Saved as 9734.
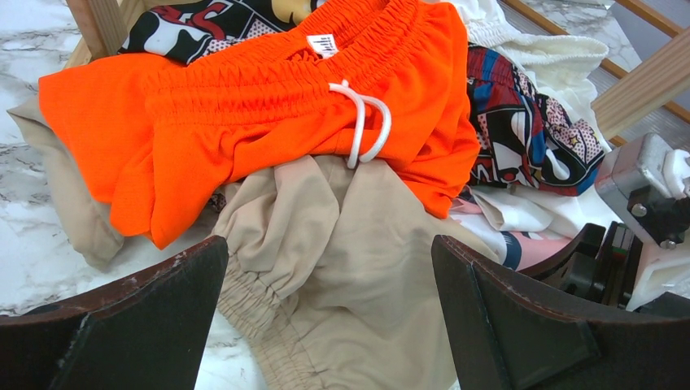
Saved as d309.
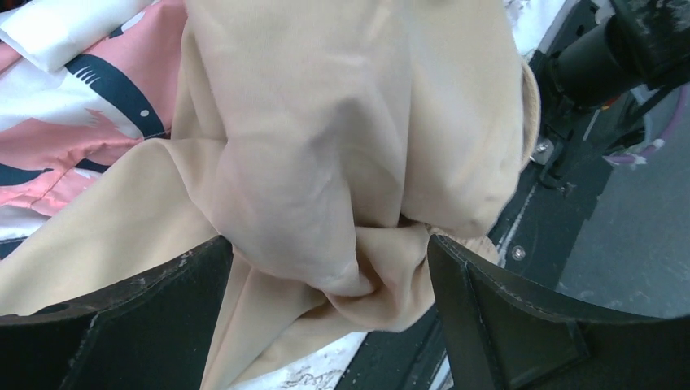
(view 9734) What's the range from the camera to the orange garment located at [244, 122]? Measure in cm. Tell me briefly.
Somewhere near 27.0 cm.
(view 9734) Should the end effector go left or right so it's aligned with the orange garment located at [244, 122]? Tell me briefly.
Left for the orange garment located at [244, 122].
